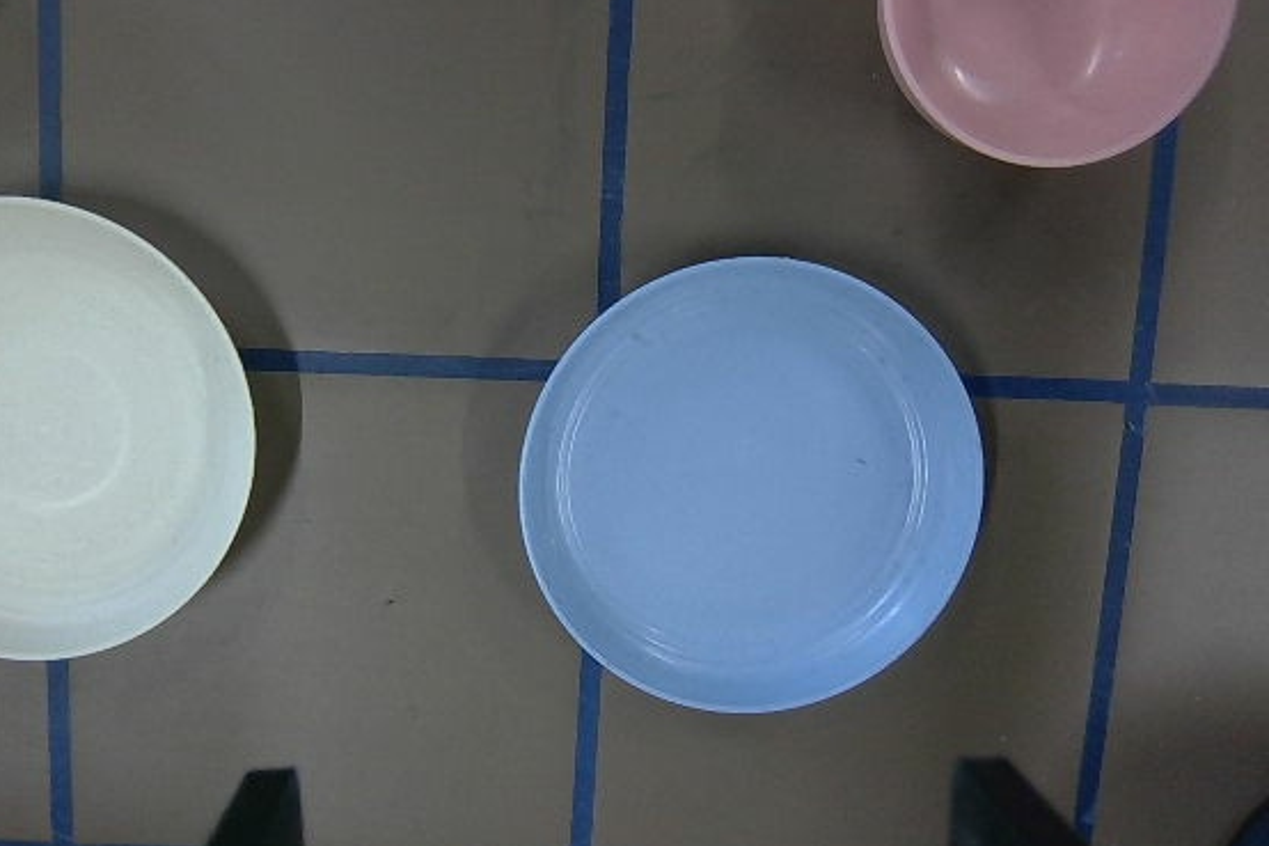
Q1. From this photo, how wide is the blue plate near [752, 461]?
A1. Around 7.9 in.

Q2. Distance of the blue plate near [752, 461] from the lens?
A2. Around 18.9 in.

